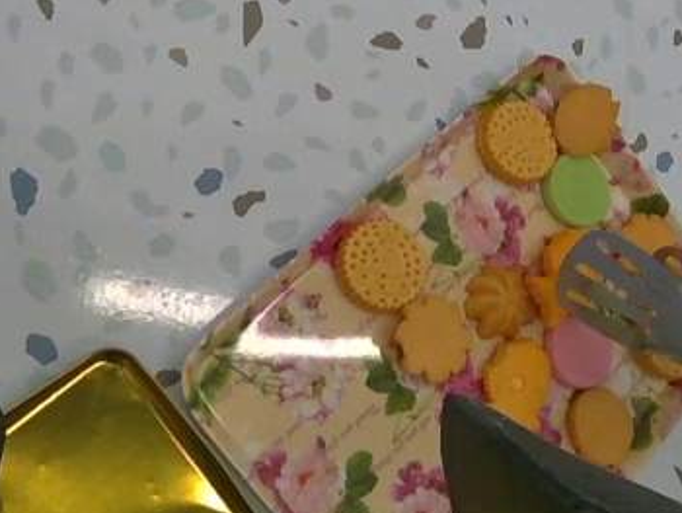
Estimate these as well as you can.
If the robot turns its camera a little to the left, does the orange cookie at (587, 112) move toward the middle of the view? no
Which half, bottom or top, does the round cookie at (517, 149) occupy after the frame is given a three-quarter turn anticlockwise? bottom
